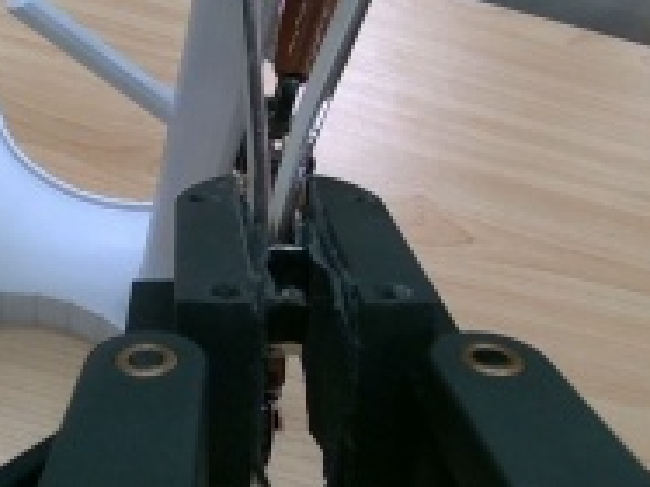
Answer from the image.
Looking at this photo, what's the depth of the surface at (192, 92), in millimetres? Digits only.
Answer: 177
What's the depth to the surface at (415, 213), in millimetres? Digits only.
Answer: 313
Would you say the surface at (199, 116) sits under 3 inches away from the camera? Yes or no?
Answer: no
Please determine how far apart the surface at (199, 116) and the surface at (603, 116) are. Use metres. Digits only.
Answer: 0.275
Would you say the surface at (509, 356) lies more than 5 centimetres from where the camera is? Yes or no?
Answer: yes
